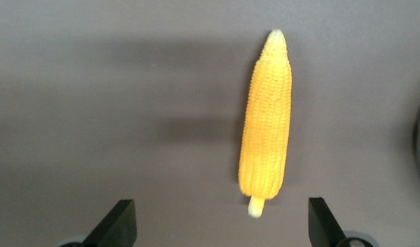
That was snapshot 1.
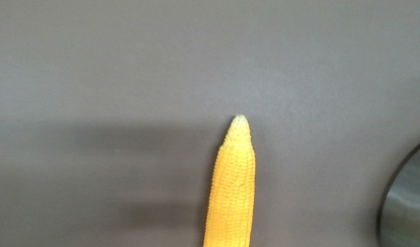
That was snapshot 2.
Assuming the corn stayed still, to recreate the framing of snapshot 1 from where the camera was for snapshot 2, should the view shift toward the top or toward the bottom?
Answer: Toward the bottom
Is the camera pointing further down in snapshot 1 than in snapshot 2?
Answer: Yes
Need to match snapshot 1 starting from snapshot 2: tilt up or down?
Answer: Down
